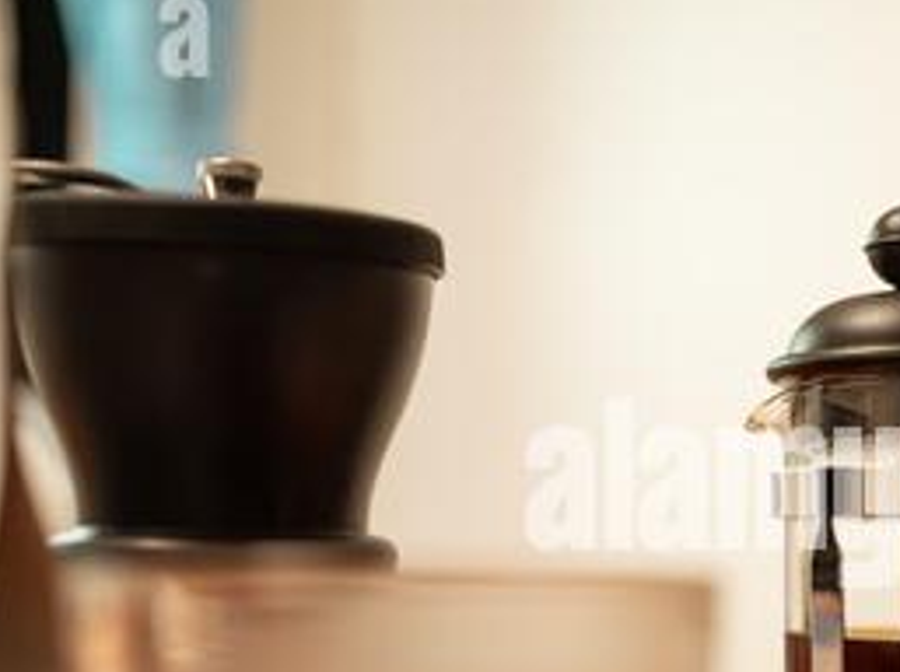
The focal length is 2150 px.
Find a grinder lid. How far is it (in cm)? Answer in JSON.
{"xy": [204, 218], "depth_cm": 47.6}
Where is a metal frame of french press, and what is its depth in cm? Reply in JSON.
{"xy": [828, 670], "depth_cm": 55.1}
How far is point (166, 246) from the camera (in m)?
0.476
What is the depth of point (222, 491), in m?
0.490
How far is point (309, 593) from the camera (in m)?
0.372
